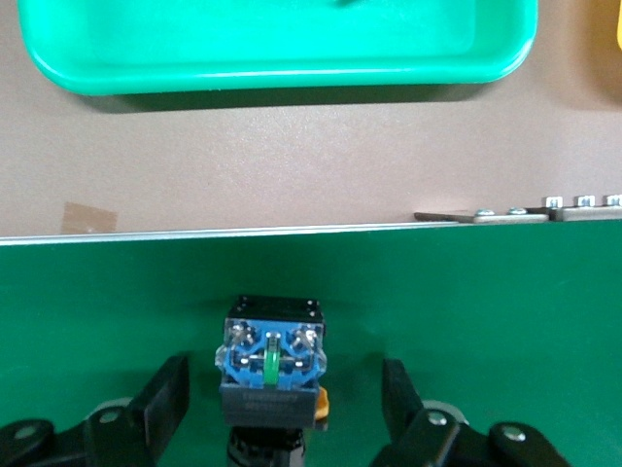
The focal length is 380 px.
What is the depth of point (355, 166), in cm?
21.6
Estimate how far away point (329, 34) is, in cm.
20.7
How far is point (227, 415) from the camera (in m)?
0.123
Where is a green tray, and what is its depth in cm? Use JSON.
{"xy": [93, 46], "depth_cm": 19.9}
